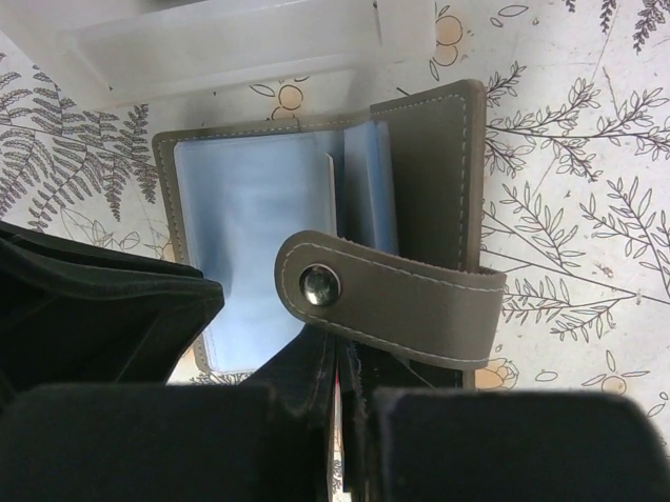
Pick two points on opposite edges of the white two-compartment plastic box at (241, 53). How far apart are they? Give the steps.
Physical size ≈ 12.1 cm
Edges: (26, 53), (431, 53)
Size in the image = 431 − 26 = 405 px
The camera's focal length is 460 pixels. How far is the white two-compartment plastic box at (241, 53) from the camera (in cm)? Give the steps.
Depth = focal length × physical size / size in the image = 460 × 12.1 / 405 = 13.7 cm
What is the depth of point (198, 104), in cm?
18.0
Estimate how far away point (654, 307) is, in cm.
16.9
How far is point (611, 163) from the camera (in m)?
0.16
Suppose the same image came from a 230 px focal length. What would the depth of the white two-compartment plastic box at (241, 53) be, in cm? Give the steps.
Depth = focal length × physical size / size in the image = 230 × 12.1 / 405 = 6.9 cm
